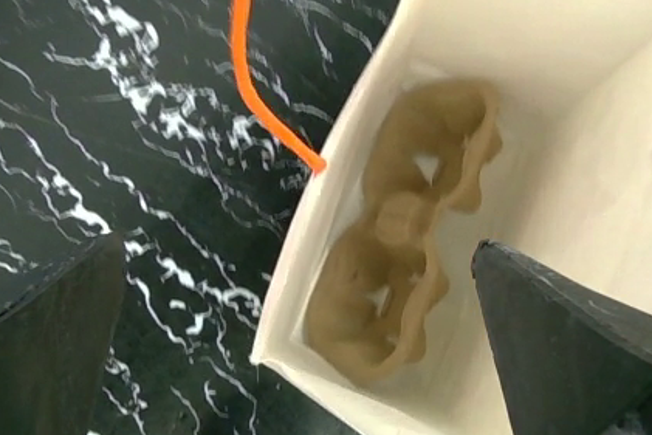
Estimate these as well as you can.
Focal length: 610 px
Gripper's trailing side when heading for the brown cup carrier at column 443, row 123, camera view: left or right?
Answer:
Left
To place a caption next to the brown cup carrier at column 443, row 123 inside the gap between the brown cup carrier at column 443, row 123 and the gripper, should it sit to the left or right of the brown cup carrier at column 443, row 123?
Answer:
Left
